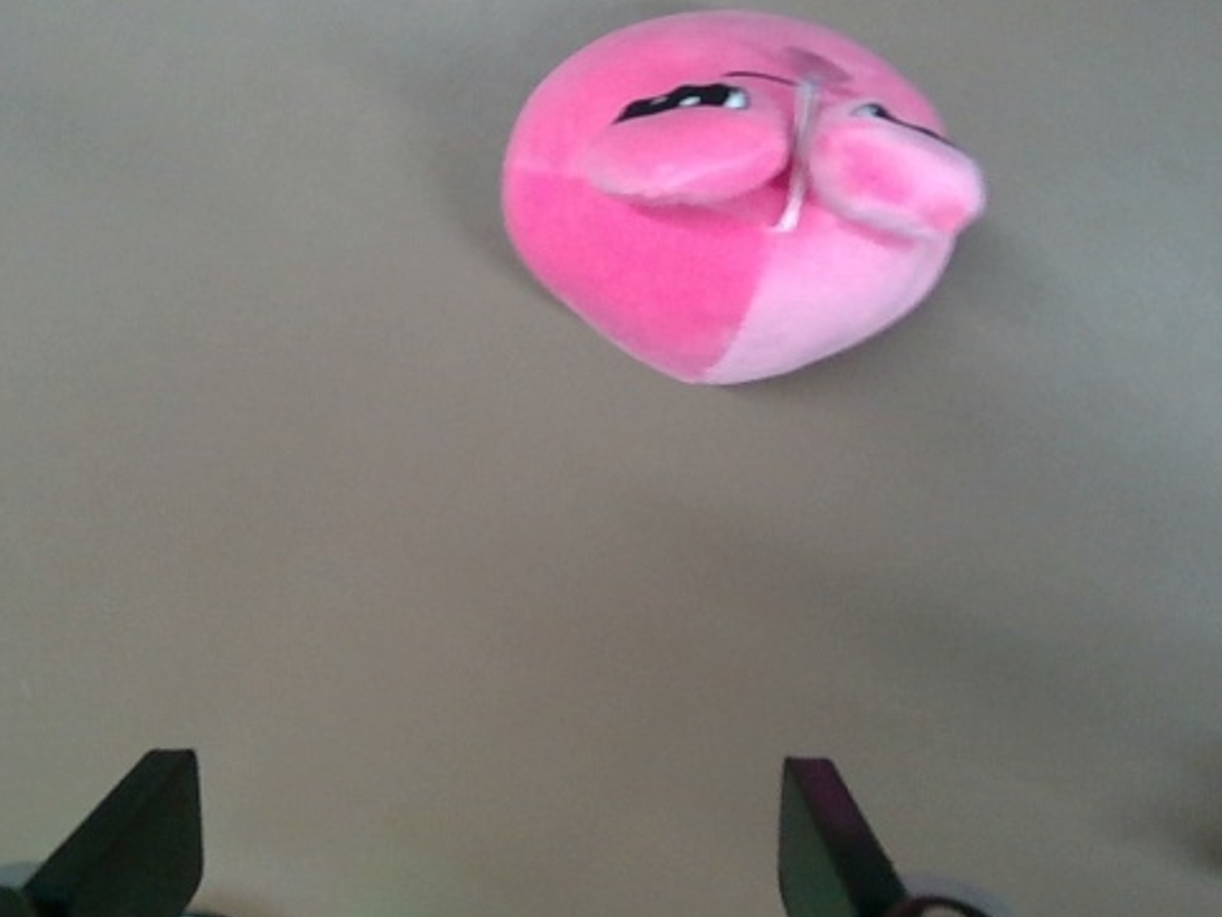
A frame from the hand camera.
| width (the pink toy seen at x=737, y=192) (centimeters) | 15 |
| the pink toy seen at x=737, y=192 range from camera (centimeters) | 28 |
